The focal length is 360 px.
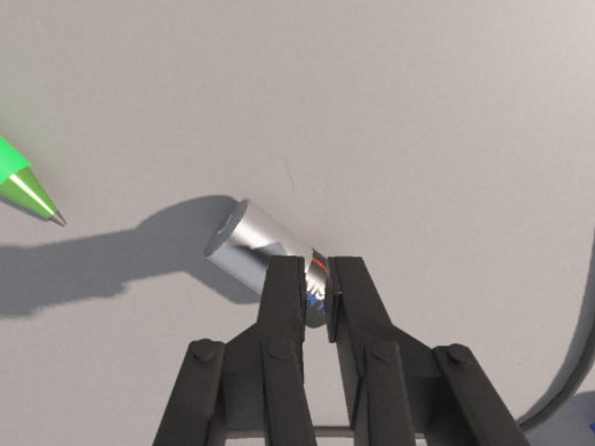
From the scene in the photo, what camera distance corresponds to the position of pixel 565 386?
19.2cm

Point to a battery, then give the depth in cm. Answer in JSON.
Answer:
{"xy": [254, 246], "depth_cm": 11.8}

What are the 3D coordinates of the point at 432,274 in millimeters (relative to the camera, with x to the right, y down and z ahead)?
(56, 22, 157)

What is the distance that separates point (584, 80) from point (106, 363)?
0.229 m

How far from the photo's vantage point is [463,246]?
15.1cm

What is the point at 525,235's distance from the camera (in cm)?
14.9

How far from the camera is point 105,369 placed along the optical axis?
0.179 meters

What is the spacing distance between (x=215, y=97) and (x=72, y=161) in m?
0.059

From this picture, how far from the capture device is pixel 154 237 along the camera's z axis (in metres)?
0.143

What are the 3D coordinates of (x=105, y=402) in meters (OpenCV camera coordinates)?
(-0.105, 0.098, 0.192)

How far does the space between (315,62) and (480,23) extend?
50 millimetres

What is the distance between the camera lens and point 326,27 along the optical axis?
109 mm

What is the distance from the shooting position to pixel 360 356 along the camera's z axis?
0.075m

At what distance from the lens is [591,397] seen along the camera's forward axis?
0.201 metres
